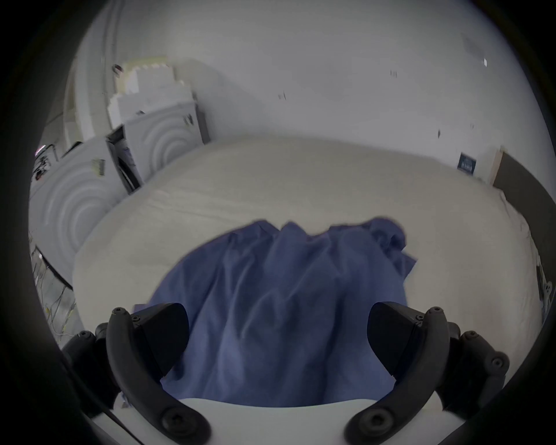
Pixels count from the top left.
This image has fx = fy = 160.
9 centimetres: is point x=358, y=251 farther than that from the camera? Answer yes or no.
yes
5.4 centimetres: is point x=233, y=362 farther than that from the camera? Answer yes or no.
yes
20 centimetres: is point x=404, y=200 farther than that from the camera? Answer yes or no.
yes
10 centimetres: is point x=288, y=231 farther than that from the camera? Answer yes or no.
yes
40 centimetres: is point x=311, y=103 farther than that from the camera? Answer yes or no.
yes
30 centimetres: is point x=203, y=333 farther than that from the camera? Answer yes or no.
no
